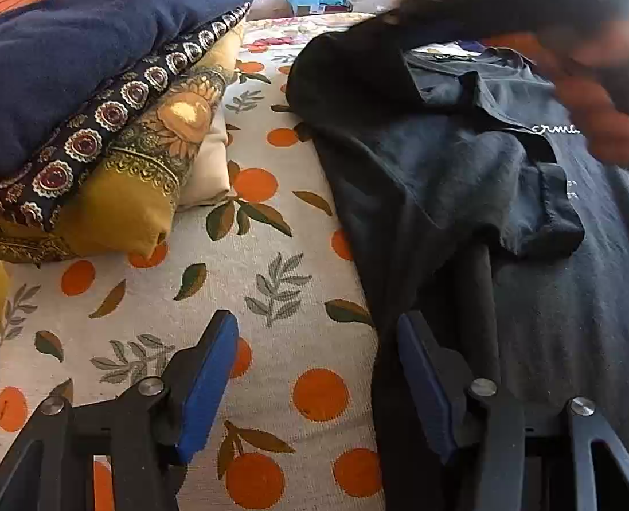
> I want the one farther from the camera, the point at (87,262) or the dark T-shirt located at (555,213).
dark T-shirt located at (555,213)
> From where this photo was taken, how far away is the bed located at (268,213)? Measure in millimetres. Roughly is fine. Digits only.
169
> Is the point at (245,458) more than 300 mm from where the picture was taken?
nope
